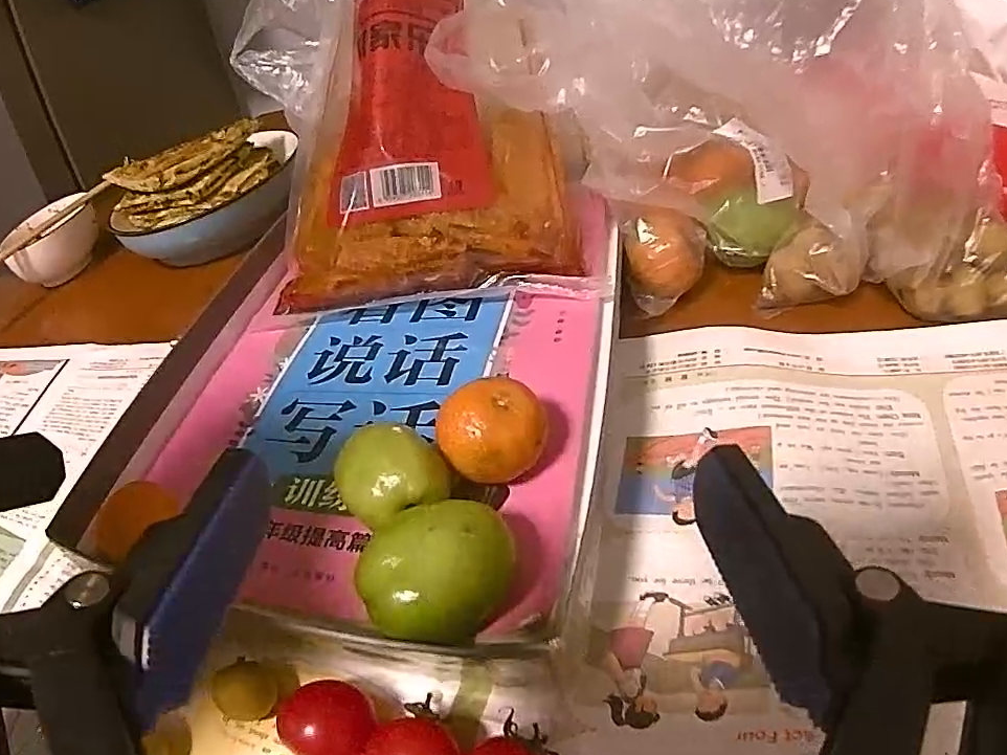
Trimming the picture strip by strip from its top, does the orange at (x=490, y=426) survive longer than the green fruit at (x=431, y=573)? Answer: no
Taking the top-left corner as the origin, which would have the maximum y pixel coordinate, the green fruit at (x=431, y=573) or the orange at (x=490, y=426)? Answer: the green fruit
